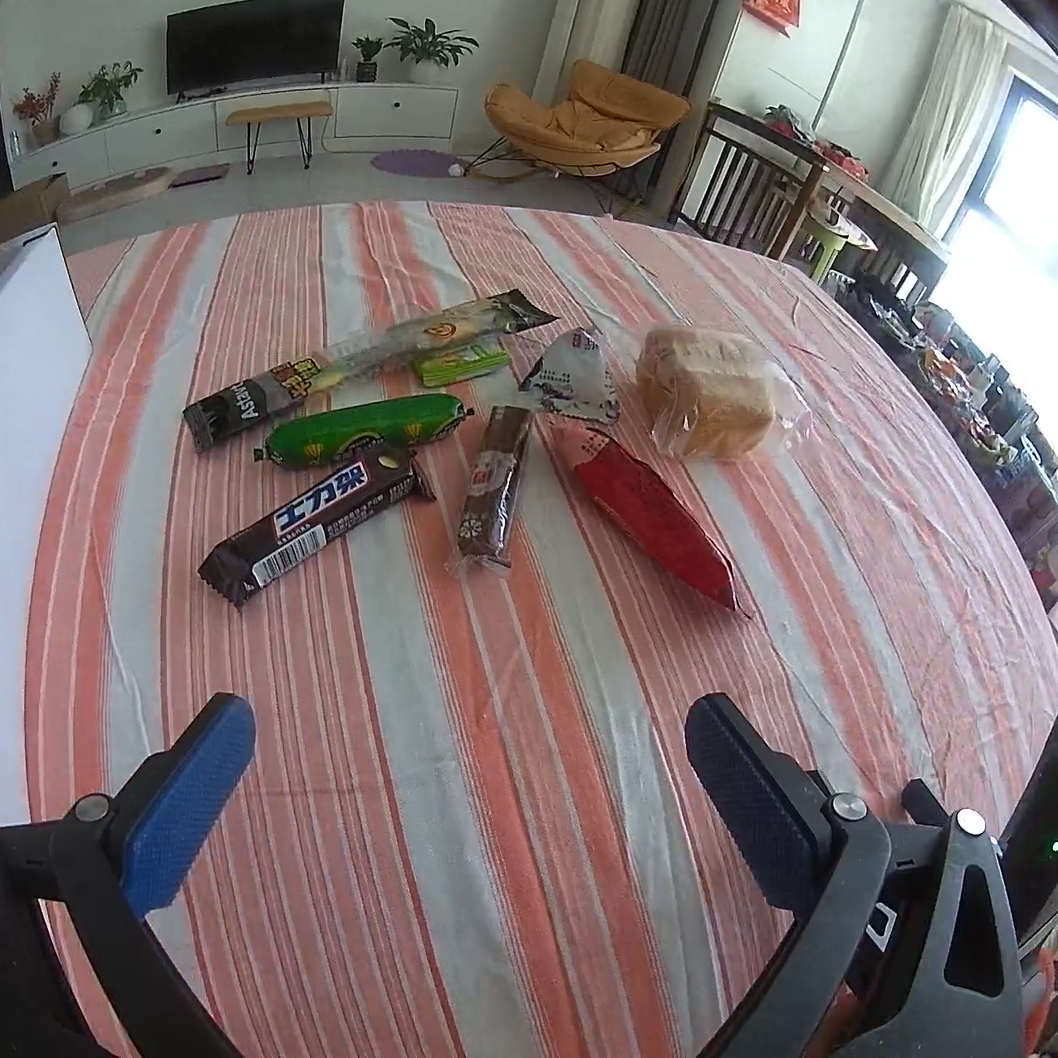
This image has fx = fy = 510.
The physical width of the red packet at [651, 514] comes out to 0.028 meters.
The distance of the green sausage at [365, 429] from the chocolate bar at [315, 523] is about 0.056 meters.
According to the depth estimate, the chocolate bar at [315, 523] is 0.197 meters from the camera.
